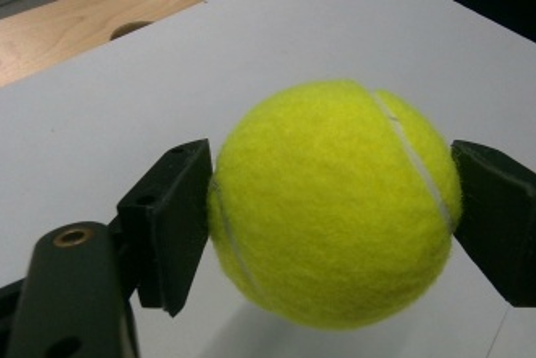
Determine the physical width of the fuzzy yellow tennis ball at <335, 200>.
6.2 cm.
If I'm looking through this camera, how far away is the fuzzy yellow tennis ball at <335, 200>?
7.7 cm.
